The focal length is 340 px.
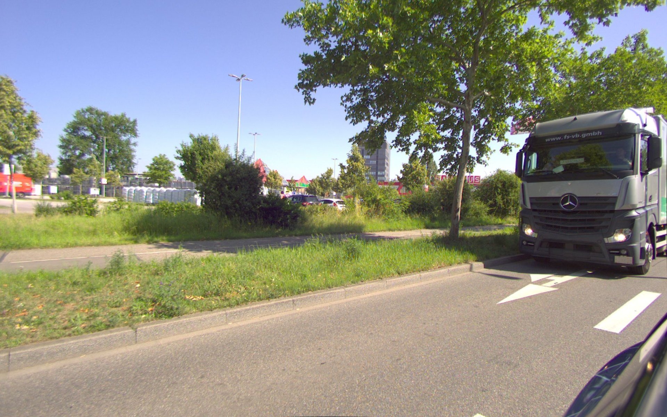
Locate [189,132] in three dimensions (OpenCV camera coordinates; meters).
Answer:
(-13.81, -6.85, 34.19)

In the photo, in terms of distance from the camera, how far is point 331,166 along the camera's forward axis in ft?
160

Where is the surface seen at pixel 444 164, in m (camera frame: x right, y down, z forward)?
(4.62, -1.54, 13.84)

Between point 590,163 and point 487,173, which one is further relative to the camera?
point 487,173

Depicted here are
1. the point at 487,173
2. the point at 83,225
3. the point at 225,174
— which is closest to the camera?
the point at 83,225

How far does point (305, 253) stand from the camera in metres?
7.98

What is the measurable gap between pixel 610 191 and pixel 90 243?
13368 millimetres

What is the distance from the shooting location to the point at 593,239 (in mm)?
7727

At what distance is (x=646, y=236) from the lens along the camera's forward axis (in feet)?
24.0

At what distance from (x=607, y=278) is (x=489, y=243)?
4251 mm

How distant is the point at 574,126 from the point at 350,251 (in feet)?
20.3

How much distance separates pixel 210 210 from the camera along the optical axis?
13767mm

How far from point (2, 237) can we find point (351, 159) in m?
23.0

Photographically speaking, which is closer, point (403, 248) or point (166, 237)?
point (403, 248)

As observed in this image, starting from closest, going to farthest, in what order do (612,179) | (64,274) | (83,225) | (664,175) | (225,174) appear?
(64,274), (612,179), (664,175), (83,225), (225,174)

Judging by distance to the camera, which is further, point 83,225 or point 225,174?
point 225,174

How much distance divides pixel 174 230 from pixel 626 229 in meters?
13.1

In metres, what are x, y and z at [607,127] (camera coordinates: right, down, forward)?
(6.28, -1.68, 7.78)

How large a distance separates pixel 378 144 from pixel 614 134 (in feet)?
21.2

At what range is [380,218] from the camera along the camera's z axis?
751 inches

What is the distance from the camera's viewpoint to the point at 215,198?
14543 mm

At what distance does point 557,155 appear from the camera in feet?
30.6

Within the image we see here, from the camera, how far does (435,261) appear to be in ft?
24.7
